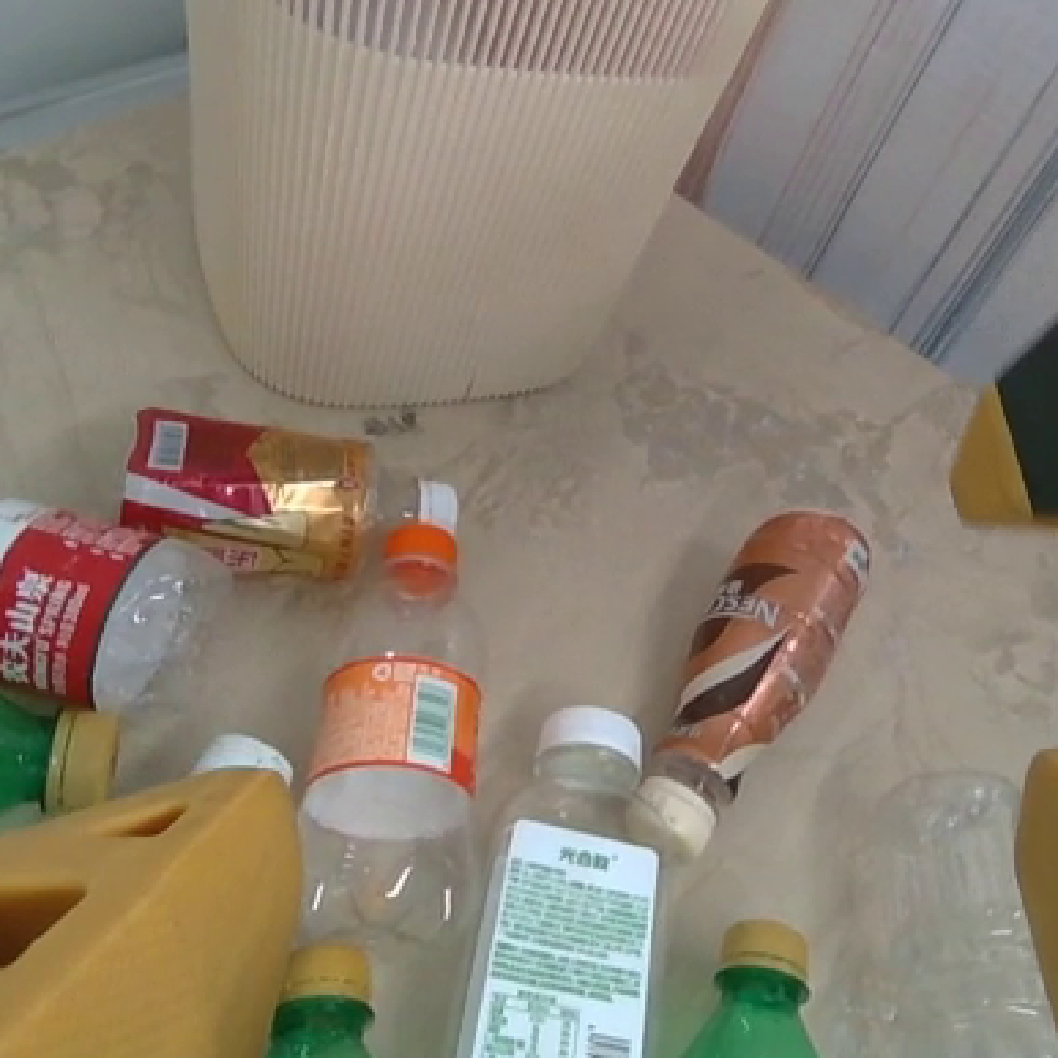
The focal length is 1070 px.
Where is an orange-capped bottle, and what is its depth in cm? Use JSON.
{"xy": [386, 816], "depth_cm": 33.6}
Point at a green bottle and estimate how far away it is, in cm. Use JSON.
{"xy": [755, 1037], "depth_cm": 33.5}
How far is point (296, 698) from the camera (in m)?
0.41
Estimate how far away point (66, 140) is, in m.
0.59
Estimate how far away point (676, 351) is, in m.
0.63
